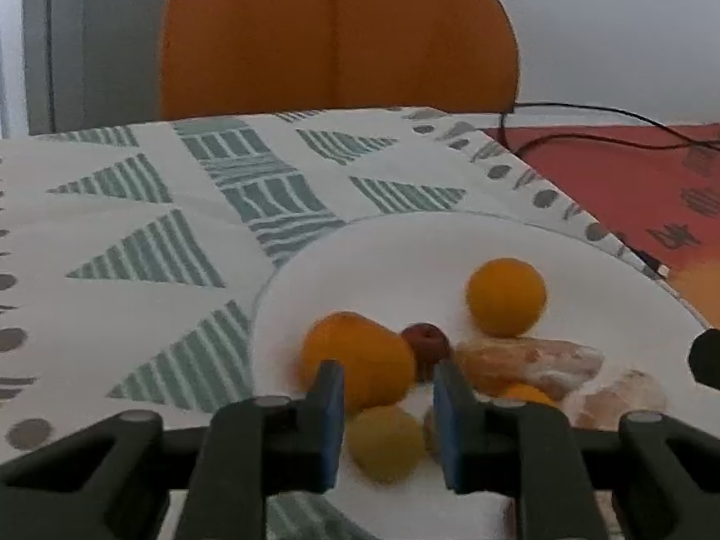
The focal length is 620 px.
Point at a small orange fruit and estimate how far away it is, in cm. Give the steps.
Position in the image: (378, 362)
Opposite edges: (306, 338), (407, 391)
Size in the image = √((407 − 306)² + (391 − 338)²) = 114 px
True size ≈ 4.2 cm
Depth = focal length × true size ÷ size in the image = 620 × 4.2 ÷ 114 = 22.8 cm
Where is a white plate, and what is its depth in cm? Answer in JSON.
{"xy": [400, 268], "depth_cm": 29.0}
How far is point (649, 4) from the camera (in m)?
0.875
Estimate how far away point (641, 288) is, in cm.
29.2
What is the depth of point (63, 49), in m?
1.374
